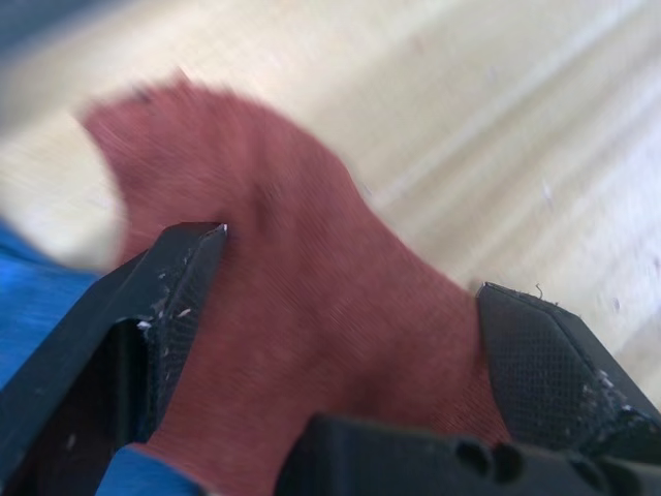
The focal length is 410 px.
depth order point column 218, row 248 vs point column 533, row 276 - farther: point column 533, row 276
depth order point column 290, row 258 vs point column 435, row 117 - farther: point column 435, row 117
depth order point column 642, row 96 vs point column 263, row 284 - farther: point column 642, row 96
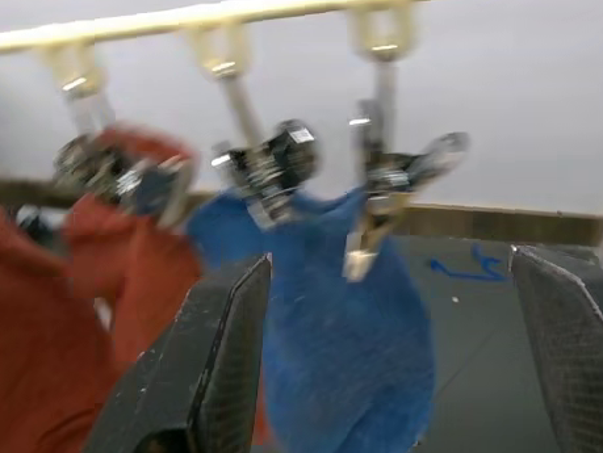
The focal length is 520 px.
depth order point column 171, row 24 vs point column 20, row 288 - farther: point column 20, row 288
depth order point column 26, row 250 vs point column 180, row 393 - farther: point column 26, row 250
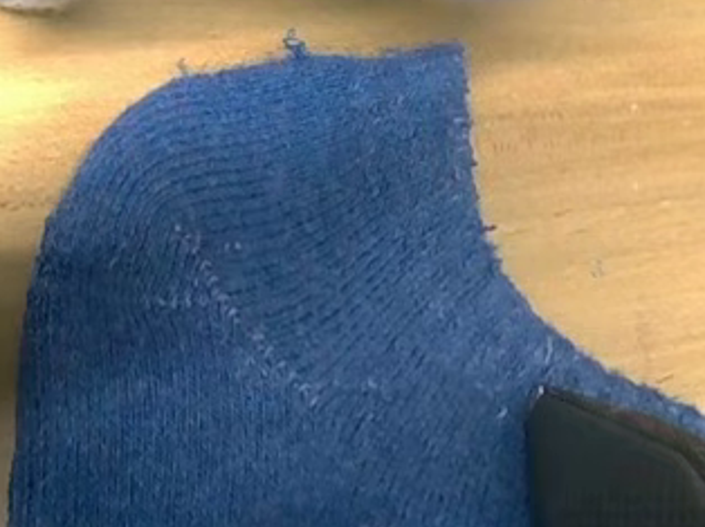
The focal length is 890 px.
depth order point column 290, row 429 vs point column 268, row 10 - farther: point column 268, row 10
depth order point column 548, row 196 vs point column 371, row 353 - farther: point column 548, row 196
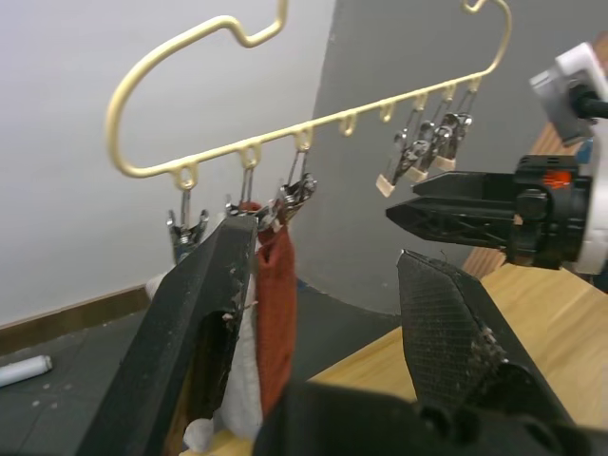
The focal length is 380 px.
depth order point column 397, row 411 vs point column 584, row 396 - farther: point column 584, row 396
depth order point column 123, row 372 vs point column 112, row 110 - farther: point column 112, row 110
